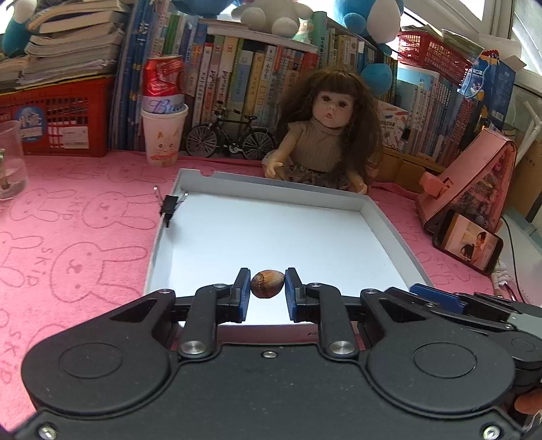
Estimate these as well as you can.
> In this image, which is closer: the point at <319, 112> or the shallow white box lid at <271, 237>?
the shallow white box lid at <271, 237>
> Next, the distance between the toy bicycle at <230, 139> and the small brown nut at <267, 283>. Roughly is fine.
371 millimetres
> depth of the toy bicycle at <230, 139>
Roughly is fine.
462 millimetres
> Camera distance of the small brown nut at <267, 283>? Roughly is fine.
147 millimetres
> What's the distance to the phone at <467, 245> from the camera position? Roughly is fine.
366 millimetres
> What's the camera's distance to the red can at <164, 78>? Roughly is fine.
300 millimetres
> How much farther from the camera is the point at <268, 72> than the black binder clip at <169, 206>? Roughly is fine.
173 millimetres
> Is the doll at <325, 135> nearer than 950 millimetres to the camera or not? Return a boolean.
true
